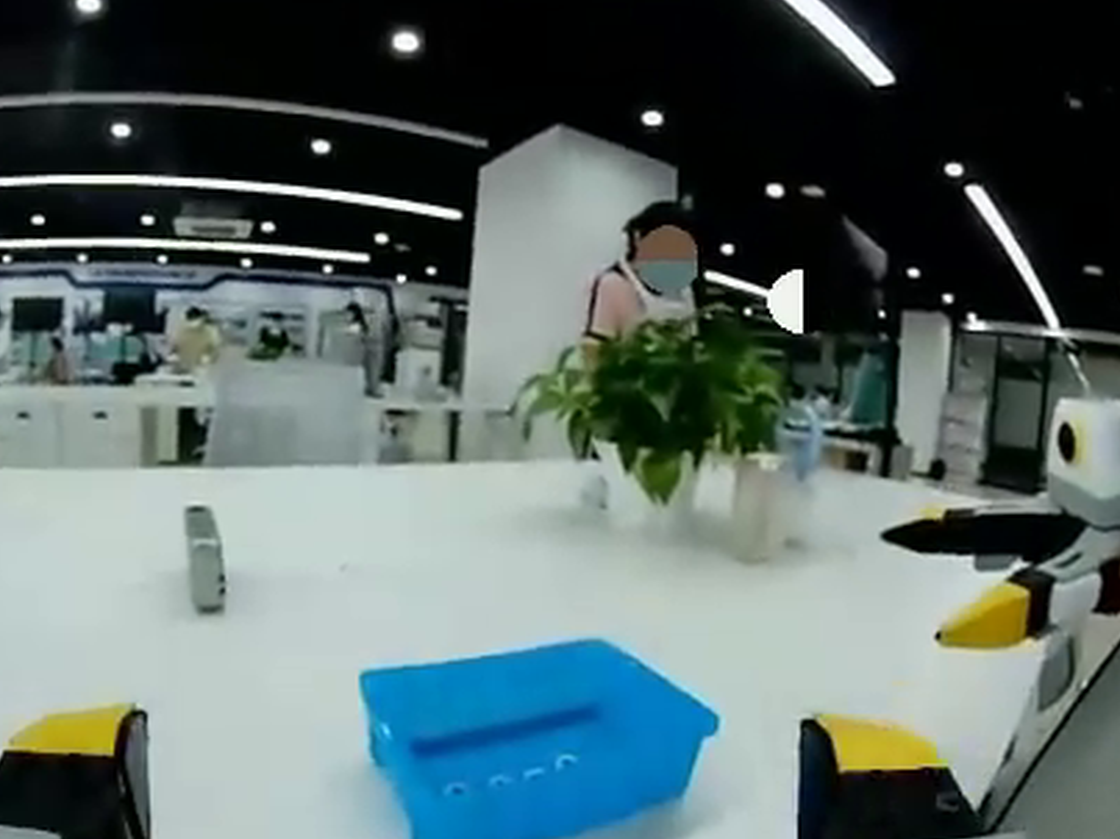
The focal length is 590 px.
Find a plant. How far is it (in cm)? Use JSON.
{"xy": [679, 393], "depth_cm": 73.0}
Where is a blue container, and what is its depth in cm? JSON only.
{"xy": [512, 754], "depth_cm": 31.3}
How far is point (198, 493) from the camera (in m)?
0.856
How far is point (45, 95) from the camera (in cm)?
247.1
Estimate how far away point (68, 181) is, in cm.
369.0
